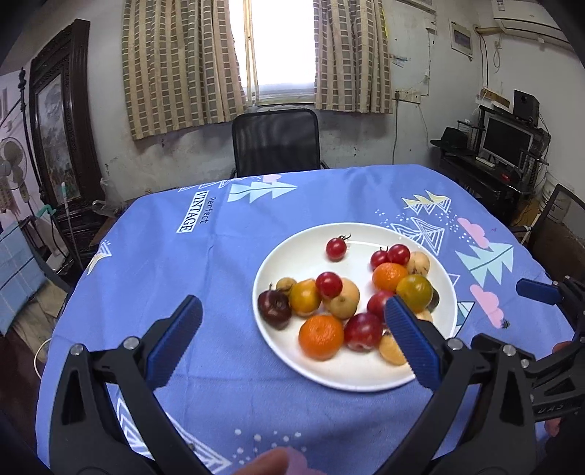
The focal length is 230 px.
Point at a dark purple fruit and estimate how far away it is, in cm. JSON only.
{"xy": [274, 309], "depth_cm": 22.4}
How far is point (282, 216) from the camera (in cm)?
43.5
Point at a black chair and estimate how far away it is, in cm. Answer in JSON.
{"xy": [276, 143], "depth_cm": 103.4}
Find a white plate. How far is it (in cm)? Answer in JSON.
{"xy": [292, 255], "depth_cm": 31.9}
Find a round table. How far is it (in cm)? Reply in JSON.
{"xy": [219, 255], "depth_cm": 34.8}
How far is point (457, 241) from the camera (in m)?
0.345
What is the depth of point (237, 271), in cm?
32.2
